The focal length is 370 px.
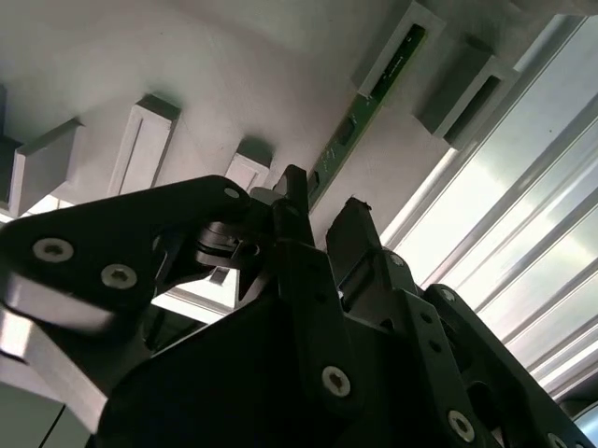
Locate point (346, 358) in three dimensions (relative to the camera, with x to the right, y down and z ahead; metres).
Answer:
(0.009, 0.026, 0.071)

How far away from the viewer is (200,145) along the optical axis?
0.177 meters

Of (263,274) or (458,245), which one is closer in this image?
(263,274)

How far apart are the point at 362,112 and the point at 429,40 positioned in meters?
0.036

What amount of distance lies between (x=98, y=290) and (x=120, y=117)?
0.130m

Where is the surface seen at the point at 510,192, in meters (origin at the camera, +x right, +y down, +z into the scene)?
(0.115, -0.015, 0.198)

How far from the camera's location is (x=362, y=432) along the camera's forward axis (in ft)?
0.213

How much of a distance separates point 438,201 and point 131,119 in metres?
0.158

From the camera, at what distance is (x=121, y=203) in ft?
0.283

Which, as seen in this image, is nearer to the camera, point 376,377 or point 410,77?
point 376,377

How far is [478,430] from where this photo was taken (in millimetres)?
67

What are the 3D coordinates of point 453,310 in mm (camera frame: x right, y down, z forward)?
(48, 27, 113)

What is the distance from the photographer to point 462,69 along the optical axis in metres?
0.149

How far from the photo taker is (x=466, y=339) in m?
0.105

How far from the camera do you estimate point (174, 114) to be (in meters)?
0.164

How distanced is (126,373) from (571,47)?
20.4 cm

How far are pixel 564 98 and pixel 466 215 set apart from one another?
0.071m

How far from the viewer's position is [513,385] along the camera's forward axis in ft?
0.296

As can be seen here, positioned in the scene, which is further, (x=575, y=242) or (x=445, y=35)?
(x=575, y=242)

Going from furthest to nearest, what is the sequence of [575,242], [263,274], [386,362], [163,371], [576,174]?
[575,242]
[576,174]
[263,274]
[386,362]
[163,371]

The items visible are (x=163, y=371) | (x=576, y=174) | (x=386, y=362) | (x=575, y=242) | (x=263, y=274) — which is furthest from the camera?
(x=575, y=242)

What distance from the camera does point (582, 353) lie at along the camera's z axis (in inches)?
10.52
